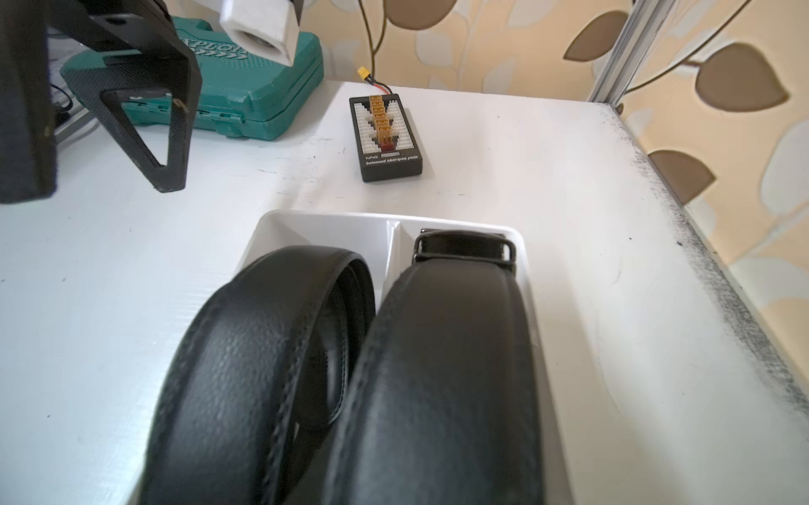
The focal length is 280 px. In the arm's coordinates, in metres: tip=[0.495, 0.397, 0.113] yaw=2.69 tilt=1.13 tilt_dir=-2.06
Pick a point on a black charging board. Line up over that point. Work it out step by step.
Black charging board: at (388, 139)
Where the gripper would land: (394, 447)
Offset right in the picture ≈ -0.019 m
Offset up in the picture ≈ 0.277 m
Picture right, in the arm's axes = (cos(yaw), sin(yaw)) = (cos(2.69), sin(2.69)) = (-0.900, 0.436)
Picture up, in the arm's axes = (-sin(yaw), cos(yaw)) = (-0.436, -0.900)
Move = offset right × picture right + offset up × picture up = -0.019 × (-0.900, 0.436) + 0.277 × (-0.436, -0.900) = (-0.104, -0.258) m
Goal = tip + move = (0.495, 0.397) + (-0.104, -0.258) = (0.391, 0.139) m
Length of the move = √((-0.104)² + (-0.258)²) = 0.278 m
Lined up before moving (within 0.02 m)? 0.278 ≥ 0.02, so no
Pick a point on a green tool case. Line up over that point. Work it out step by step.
Green tool case: at (253, 91)
Where the gripper would land: (394, 447)
Offset right in the picture ≈ -0.173 m
Offset up in the picture ≈ 0.308 m
Picture right, in the arm's axes = (cos(yaw), sin(yaw)) = (cos(2.69), sin(2.69)) = (-0.900, 0.436)
Picture up, in the arm's axes = (-sin(yaw), cos(yaw)) = (-0.436, -0.900)
Move = offset right × picture right + offset up × picture up = -0.173 × (-0.900, 0.436) + 0.308 × (-0.436, -0.900) = (0.021, -0.353) m
Goal = tip + move = (0.495, 0.397) + (0.021, -0.353) = (0.516, 0.044) m
Length of the move = √(0.021² + (-0.353)²) = 0.354 m
Lined up before moving (within 0.02 m)? 0.354 ≥ 0.02, so no
